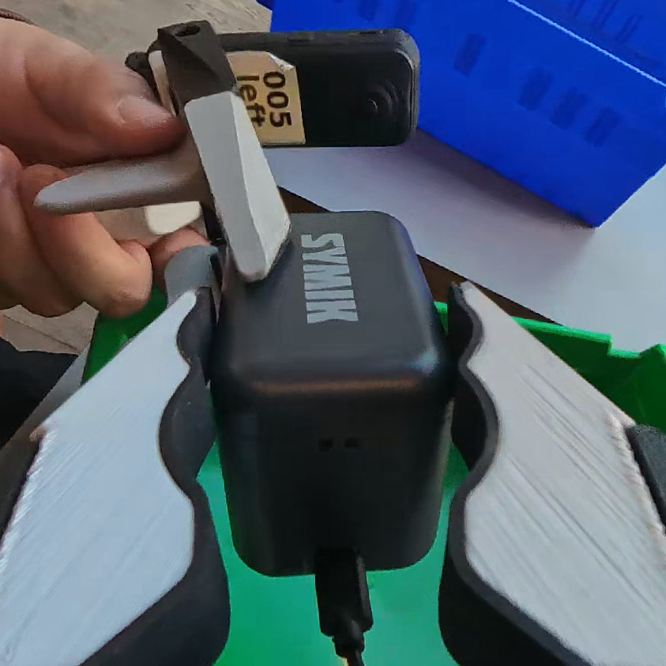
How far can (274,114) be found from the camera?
27.2 cm

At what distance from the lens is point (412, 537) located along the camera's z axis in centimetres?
13.3

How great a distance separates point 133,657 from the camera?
0.208 feet

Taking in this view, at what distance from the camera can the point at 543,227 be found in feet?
1.397

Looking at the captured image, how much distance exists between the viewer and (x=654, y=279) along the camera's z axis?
1.413ft

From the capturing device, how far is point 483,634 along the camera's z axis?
0.228 feet

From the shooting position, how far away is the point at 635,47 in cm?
53.3
